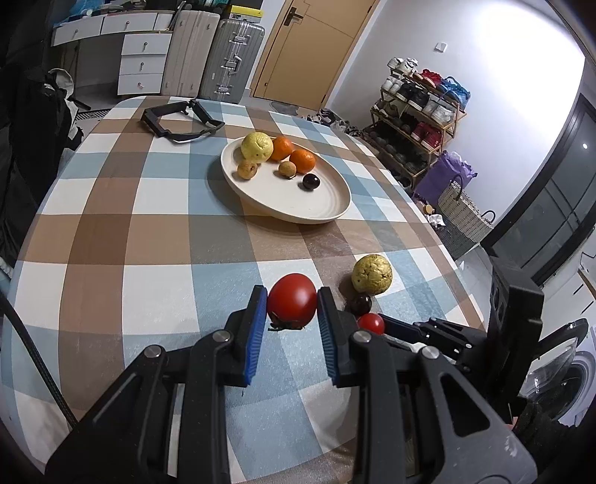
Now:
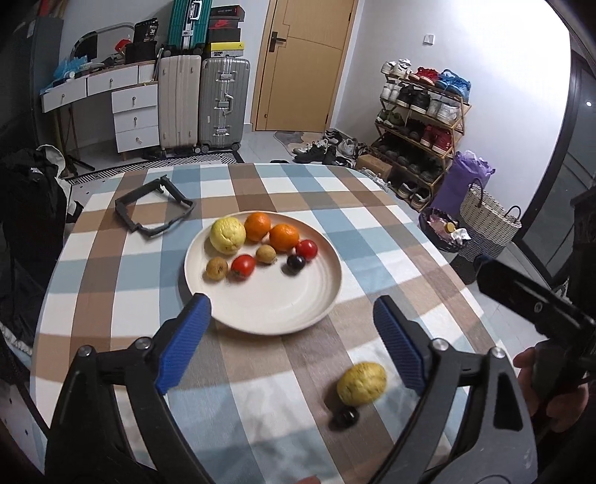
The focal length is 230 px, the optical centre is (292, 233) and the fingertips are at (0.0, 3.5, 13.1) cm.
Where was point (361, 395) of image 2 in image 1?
[376, 277]
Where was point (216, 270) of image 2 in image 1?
[248, 168]
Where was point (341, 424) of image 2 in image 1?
[355, 311]
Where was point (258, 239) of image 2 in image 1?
[279, 159]
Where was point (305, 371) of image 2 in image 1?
[320, 260]
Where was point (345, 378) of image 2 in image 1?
[361, 261]
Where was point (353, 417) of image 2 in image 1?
[367, 301]
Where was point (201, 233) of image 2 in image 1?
[230, 144]
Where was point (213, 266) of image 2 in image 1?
[246, 165]
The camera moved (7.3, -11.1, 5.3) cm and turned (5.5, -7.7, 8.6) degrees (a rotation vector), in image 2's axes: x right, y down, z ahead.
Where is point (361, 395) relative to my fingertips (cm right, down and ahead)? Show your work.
In image 1: (376, 277)
Lens distortion: too large to triangulate
Depth by eye ≈ 18.8 cm
Right of the camera ≈ 7.2 cm
Down from the camera ≈ 16.9 cm
From the fingertips = (right, down, depth) - fingertips = (7.2, 16.9, 18.8) - (0.0, 3.5, 13.1) = (7.2, 13.4, 5.7) cm
Between the fingers? no
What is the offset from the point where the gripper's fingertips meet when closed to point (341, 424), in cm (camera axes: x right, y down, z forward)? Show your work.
In image 1: (355, 311)
Lens distortion: too large to triangulate
Depth by eye ≈ 18.2 cm
Right of the camera ≈ 5.4 cm
Down from the camera ≈ 21.1 cm
From the fingertips = (right, down, depth) - fingertips = (5.4, 21.1, 18.2) - (0.0, 3.5, 13.1) = (5.4, 17.6, 5.1) cm
Between the fingers? no
